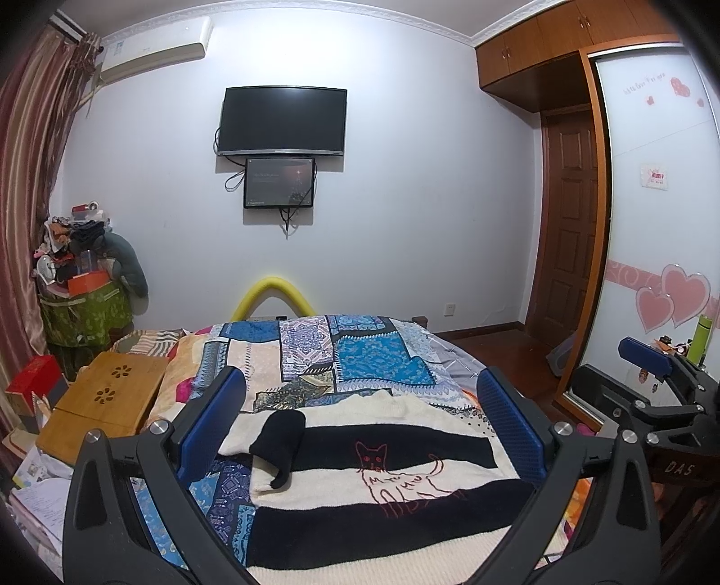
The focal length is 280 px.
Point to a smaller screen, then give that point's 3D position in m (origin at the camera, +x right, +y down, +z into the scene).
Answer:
(279, 182), at (-0.449, -0.599, 1.410)

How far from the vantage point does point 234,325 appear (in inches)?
36.89

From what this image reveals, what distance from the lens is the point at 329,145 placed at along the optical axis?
56.40 inches

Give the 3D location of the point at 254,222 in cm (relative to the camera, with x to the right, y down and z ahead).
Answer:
(-62.1, -39.6, 149.8)

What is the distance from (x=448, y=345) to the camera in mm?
920

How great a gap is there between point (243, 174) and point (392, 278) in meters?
1.16

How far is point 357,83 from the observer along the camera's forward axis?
1.41m

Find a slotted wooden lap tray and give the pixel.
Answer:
[103,400]

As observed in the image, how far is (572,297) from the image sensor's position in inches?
66.89

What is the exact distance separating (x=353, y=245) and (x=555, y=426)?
1678 millimetres

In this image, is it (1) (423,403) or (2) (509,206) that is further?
(2) (509,206)

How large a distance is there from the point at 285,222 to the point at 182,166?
0.76m

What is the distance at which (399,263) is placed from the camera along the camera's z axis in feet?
6.01

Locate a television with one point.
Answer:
(283, 120)

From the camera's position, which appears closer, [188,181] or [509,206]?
[188,181]

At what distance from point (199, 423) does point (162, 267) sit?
176.6 centimetres

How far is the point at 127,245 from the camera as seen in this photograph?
1169mm

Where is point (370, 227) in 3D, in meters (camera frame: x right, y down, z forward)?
(0.062, -0.395, 1.707)

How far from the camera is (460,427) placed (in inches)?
19.59

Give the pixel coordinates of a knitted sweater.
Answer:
[396,477]

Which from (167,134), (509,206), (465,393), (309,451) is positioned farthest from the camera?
(509,206)

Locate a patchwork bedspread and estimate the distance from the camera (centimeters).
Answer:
(369, 360), 78.6 centimeters
